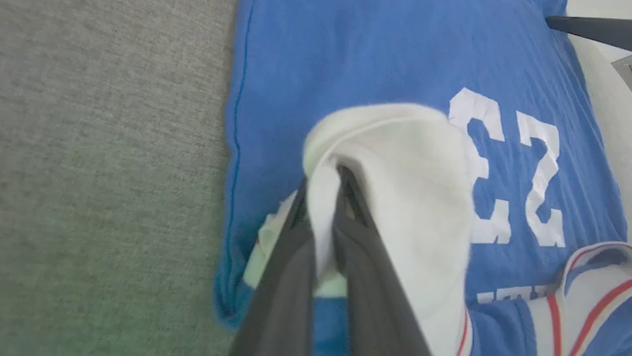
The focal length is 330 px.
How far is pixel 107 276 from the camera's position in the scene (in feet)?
0.302

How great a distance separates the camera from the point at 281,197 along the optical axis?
11.8 centimetres

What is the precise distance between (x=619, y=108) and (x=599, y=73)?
0.059m

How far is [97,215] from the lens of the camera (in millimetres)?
91

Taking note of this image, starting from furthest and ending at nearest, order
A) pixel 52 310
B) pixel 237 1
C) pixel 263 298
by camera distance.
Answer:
1. pixel 237 1
2. pixel 52 310
3. pixel 263 298

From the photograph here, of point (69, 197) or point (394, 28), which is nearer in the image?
point (69, 197)

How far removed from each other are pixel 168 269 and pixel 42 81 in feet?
0.208

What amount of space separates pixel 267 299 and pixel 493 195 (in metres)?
0.165

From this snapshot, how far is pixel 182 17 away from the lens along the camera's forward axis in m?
0.107

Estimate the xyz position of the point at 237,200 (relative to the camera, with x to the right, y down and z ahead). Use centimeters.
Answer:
(-2.6, 0.7, 11.1)

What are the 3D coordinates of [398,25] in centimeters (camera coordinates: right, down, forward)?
(4.3, -7.9, 16.3)

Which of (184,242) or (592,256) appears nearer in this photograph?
(184,242)

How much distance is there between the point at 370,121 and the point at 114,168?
75 mm

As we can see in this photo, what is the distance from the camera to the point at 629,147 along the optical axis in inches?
15.21

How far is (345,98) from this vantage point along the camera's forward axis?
13.8cm

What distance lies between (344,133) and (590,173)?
0.975ft

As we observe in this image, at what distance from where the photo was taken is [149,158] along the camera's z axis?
0.099 metres

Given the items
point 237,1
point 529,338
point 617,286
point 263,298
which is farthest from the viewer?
point 617,286

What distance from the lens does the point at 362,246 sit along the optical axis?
7.5 cm

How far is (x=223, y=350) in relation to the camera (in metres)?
0.108

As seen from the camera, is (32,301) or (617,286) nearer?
(32,301)

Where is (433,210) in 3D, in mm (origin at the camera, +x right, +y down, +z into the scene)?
(36, 10, 100)

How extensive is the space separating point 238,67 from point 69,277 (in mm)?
81
